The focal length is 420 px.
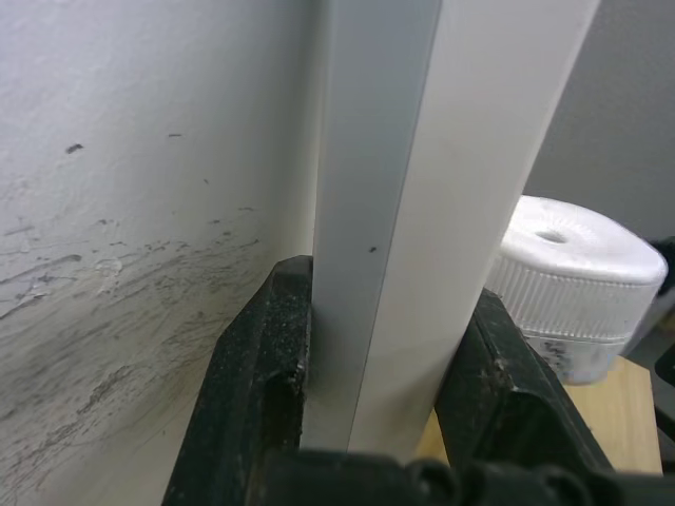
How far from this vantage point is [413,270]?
60mm

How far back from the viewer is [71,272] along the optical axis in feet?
0.281

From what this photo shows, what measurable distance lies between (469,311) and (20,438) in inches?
4.02

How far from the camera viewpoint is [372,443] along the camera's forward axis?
8.1 centimetres

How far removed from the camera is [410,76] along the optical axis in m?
0.051

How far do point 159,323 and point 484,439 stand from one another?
88mm

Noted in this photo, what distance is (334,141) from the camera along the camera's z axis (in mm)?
56

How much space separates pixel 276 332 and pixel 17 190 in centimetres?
5.1

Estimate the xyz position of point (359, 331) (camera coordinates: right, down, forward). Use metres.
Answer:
(0.003, 0.013, 0.067)

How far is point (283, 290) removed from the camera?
0.074 m

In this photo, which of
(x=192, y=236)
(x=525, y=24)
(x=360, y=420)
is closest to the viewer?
(x=525, y=24)

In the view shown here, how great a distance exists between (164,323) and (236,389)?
0.216 feet

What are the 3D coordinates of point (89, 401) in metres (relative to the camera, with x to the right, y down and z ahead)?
(-0.064, 0.038, 0.106)

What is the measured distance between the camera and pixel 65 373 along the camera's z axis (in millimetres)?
96

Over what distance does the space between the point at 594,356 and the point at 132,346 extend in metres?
0.118

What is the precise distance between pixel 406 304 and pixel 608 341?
6.9cm

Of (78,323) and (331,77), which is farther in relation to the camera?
(78,323)

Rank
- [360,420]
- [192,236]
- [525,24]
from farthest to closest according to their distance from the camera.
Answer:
1. [192,236]
2. [360,420]
3. [525,24]

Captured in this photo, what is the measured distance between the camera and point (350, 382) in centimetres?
7.2

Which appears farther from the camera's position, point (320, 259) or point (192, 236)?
point (192, 236)

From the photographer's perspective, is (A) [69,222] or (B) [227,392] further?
(A) [69,222]

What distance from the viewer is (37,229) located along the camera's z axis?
0.076 m

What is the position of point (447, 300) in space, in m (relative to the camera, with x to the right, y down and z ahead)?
(0.017, 0.007, 0.063)
